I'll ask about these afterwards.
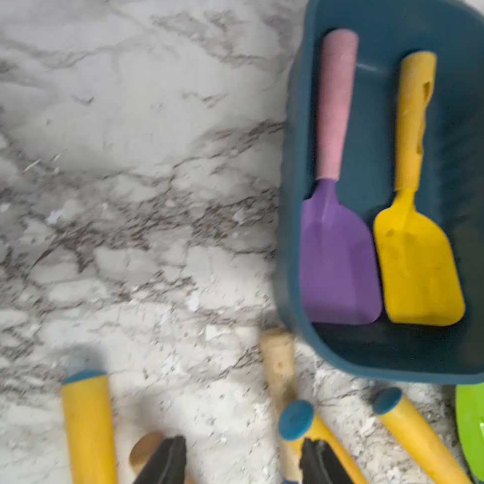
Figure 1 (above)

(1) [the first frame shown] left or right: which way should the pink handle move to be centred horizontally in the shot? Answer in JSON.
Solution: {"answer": "left"}
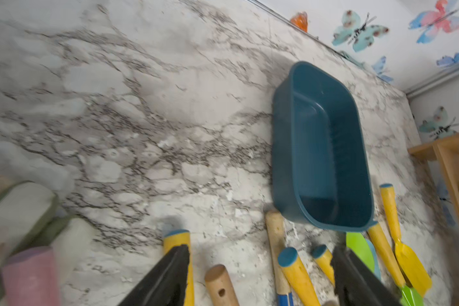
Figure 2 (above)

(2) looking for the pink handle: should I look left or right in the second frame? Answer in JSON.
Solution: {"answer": "left"}
